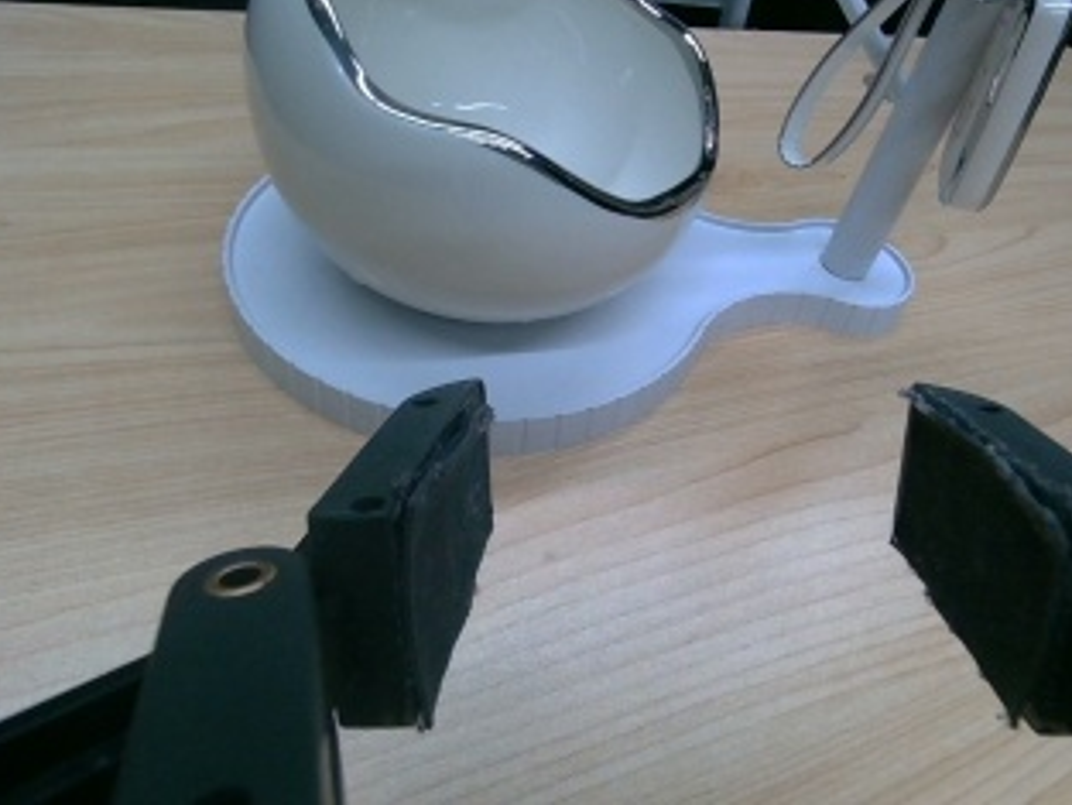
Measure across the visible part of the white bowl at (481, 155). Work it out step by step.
Actual size ≈ 12.5 cm
Opposite edges: (265, 152), (714, 152)
Size in the image = 714 − 265 = 449 px
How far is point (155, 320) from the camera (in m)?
0.23
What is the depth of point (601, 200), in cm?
18.7
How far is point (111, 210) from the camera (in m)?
0.26
